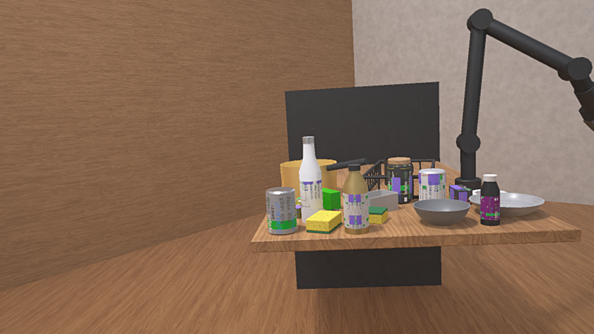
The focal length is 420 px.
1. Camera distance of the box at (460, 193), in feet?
4.0 feet
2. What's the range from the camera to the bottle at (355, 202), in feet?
3.3 feet
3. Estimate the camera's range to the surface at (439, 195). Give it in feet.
3.9 feet
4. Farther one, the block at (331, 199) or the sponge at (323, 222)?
The block
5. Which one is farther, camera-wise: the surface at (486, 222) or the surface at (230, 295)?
The surface at (230, 295)
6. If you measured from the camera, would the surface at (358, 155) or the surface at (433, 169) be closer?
The surface at (433, 169)
